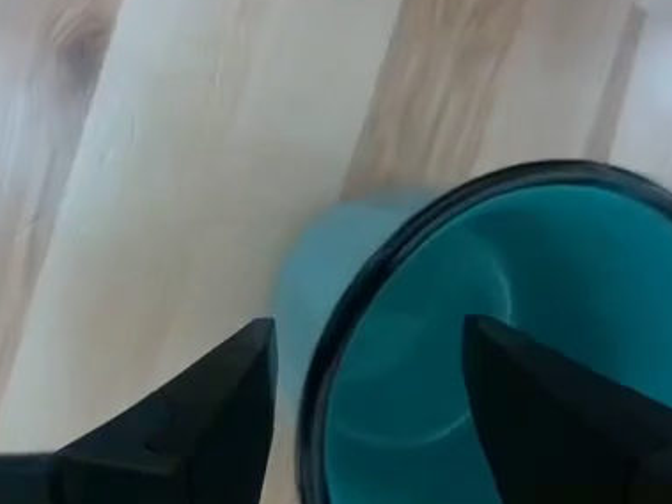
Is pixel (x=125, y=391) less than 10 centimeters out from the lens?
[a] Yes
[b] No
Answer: b
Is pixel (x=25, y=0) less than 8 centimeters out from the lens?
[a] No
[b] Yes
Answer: a
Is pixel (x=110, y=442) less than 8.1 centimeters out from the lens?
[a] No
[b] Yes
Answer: b
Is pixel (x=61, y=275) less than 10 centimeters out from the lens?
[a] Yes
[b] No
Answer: b
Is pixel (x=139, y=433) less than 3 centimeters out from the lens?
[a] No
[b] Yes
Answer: a
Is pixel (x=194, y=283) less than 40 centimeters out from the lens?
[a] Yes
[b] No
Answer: a
